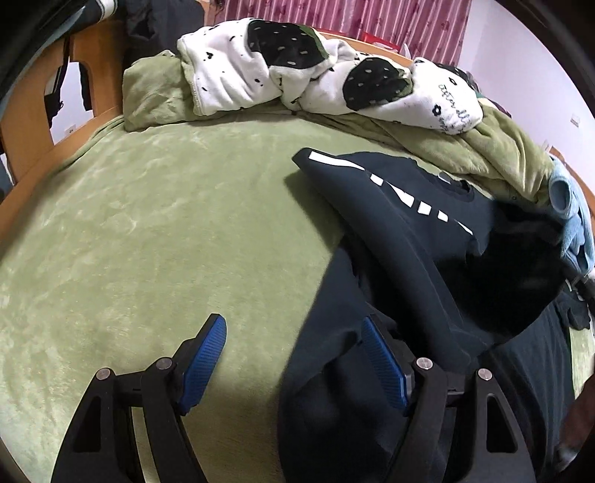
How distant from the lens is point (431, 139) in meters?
0.39

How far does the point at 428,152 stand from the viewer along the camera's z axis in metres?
0.41

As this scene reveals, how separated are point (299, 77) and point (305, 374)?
18.05 inches

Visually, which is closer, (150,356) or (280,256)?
(150,356)

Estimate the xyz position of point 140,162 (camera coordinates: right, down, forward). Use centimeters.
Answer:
(-23.4, -14.7, 26.8)

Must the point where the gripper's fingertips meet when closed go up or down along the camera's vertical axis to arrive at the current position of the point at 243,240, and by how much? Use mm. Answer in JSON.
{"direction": "up", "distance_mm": 52}

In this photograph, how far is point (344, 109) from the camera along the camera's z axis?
39.7 centimetres

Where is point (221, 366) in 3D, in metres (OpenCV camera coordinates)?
(-0.048, 0.071, 0.135)

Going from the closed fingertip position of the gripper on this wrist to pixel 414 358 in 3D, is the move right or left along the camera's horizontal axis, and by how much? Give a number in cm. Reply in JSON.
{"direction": "right", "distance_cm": 4.7}

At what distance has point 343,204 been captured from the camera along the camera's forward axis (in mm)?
197

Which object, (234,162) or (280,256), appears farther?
(234,162)

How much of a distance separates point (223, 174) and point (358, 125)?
33.7 centimetres

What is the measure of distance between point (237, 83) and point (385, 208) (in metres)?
0.37

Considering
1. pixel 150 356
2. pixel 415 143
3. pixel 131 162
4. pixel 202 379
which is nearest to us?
pixel 202 379

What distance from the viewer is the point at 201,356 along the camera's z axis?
0.08m

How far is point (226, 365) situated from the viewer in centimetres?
13.6

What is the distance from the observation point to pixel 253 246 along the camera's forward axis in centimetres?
20.1

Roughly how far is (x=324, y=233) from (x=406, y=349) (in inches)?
6.24

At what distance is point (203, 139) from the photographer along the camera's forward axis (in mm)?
328

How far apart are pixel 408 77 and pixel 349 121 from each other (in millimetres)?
176

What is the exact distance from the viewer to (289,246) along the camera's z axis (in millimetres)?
207

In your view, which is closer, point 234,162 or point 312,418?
point 312,418

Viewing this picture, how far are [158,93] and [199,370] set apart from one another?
49.2 cm

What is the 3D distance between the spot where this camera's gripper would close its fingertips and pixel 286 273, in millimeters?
63

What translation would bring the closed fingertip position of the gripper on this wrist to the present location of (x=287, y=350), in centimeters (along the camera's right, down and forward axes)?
(-0.4, 2.9, 1.9)

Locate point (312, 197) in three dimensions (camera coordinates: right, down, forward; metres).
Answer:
(0.021, -0.071, 0.259)

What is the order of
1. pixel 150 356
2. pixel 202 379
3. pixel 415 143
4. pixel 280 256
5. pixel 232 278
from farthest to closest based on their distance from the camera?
1. pixel 415 143
2. pixel 280 256
3. pixel 232 278
4. pixel 150 356
5. pixel 202 379
